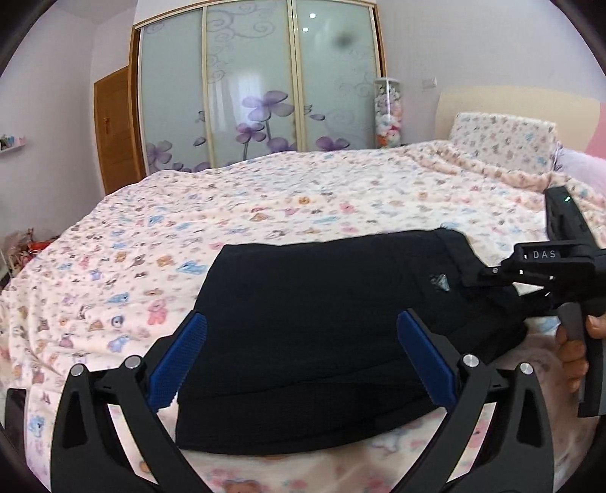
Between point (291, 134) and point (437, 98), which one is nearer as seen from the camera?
point (437, 98)

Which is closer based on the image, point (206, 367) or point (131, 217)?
point (206, 367)

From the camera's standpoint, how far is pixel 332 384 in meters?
0.139

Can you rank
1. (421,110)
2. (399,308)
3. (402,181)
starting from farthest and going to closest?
(421,110) → (402,181) → (399,308)

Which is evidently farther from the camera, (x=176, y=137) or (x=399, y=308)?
(x=176, y=137)

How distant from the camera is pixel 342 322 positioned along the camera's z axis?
18.5 cm

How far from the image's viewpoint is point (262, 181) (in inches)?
33.26

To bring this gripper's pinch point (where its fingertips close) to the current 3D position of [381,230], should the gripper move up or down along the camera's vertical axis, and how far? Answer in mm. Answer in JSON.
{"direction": "up", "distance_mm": 68}

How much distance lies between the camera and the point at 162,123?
5.661 feet

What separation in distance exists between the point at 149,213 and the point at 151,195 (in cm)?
21.5

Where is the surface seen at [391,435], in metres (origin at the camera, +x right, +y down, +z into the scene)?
(0.061, 0.129, 0.113)

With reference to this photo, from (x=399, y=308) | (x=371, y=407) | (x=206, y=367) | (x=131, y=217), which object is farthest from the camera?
(x=131, y=217)

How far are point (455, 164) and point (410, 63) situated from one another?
1.361 m

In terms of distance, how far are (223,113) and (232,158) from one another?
0.457 m

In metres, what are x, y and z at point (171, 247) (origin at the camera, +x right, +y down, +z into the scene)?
(-0.249, -0.003, 0.391)

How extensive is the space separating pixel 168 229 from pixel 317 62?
2.166 m

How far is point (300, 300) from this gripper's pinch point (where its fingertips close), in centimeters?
8.0

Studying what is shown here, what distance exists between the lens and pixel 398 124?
1787 mm

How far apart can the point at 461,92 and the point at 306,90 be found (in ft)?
4.549

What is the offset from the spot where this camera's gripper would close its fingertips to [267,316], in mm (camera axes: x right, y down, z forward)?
(-30, 25, 66)

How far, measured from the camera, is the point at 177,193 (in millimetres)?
733

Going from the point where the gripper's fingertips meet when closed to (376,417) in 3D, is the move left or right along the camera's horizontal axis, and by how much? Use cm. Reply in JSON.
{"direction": "right", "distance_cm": 5.0}

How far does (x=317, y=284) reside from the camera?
0.224m

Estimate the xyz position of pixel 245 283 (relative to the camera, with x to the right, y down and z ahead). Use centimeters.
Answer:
(-5.8, 3.6, 23.2)

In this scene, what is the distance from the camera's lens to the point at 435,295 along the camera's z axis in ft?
0.629

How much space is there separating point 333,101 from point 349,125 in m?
0.298

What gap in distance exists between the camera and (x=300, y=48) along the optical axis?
160.3 cm
